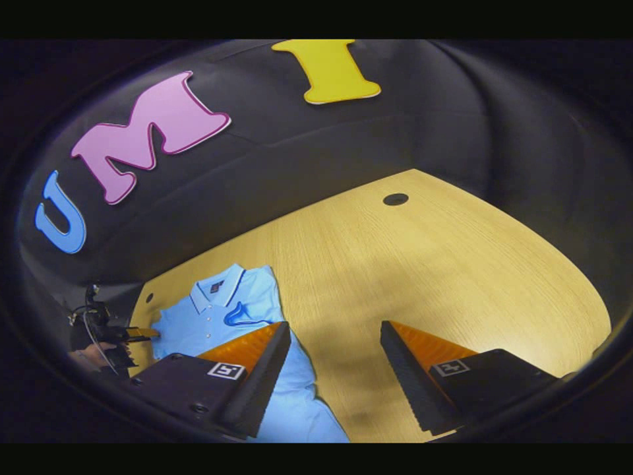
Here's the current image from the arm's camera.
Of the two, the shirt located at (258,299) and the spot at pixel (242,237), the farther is the spot at pixel (242,237).
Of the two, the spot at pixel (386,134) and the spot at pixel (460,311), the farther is the spot at pixel (386,134).
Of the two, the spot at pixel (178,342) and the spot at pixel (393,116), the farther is the spot at pixel (393,116).
